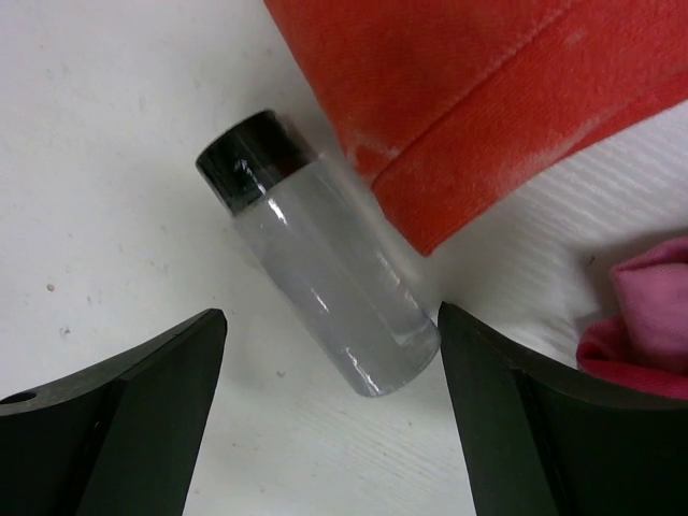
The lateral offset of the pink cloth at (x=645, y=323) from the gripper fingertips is 8.1 cm right.
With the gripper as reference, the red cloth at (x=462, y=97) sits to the right.
